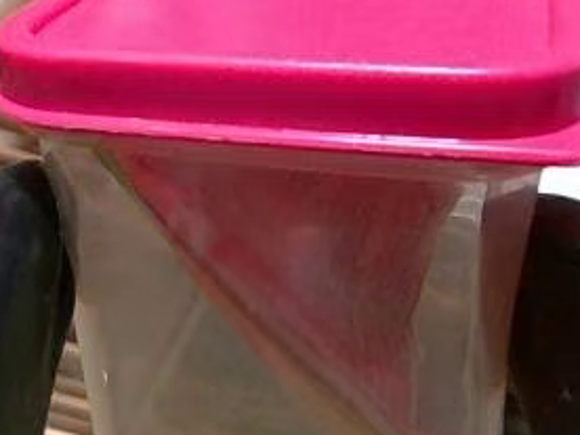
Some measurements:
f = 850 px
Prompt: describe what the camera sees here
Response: A close-up of a see-through plastic container with a bright pink lid, with a dark gripper finger on each side.

Prompt: how far away is the pink lid @ 303,26 from the camera in this shot
In meters, please. Return JSON.
Response: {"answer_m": 0.087}

Prompt: Would the spot at pixel 148,223 be more than 0.06 m from the camera in this shot? Return JSON.
Response: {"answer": true}

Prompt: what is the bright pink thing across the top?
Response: a plastic lid

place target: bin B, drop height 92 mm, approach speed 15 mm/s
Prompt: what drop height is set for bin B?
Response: 92 mm

Prompt: Tell me the distance between the pink lid @ 303,26 and the spot at pixel 36,181. In meters, please. Return JSON.
Response: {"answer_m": 0.036}

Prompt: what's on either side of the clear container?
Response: dark gripper fingers

